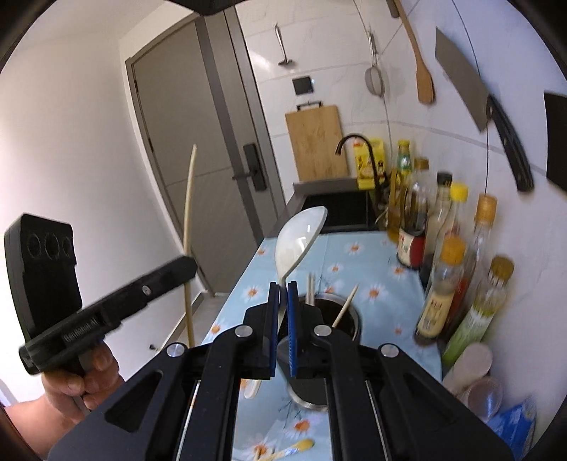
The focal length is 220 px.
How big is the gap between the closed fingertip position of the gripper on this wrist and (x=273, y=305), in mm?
30

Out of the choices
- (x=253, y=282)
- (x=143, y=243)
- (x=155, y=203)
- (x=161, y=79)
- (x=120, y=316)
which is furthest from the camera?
(x=155, y=203)

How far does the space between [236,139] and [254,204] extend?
0.405 m

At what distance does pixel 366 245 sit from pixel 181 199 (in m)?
1.304

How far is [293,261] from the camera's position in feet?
0.395

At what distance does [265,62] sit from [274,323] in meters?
1.171

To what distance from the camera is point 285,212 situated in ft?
3.100

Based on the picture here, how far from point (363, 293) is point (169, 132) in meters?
1.416

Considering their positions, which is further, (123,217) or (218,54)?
(123,217)

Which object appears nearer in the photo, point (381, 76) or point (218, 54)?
point (381, 76)

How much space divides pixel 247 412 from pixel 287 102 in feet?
3.789

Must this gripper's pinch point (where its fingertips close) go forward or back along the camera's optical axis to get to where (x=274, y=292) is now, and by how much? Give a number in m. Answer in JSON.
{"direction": "back", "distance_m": 0.018}

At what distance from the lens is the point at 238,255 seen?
1564 millimetres

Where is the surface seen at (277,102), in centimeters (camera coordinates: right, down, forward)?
(-1.7, -66.2, 94.0)

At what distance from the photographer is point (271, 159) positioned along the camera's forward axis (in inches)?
44.19

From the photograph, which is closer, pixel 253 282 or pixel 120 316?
pixel 120 316

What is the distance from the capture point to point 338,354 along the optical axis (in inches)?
2.59

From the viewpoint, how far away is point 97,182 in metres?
0.962

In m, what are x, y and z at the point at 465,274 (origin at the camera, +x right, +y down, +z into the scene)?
(0.257, 0.054, 0.219)

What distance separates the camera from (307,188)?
3.627ft

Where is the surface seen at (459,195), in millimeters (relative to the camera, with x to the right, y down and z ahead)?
(267, -60, 241)

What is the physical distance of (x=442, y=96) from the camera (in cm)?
27.6

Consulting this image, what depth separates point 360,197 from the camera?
39.30 inches

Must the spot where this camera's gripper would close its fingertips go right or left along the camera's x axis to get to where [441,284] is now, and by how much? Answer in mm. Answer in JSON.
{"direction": "right", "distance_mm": 215}

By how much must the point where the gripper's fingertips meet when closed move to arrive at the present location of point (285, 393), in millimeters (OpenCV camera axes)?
(6, 222, 159)

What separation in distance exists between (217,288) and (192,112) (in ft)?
4.681

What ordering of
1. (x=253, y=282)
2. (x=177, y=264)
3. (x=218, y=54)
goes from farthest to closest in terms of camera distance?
(x=218, y=54)
(x=253, y=282)
(x=177, y=264)
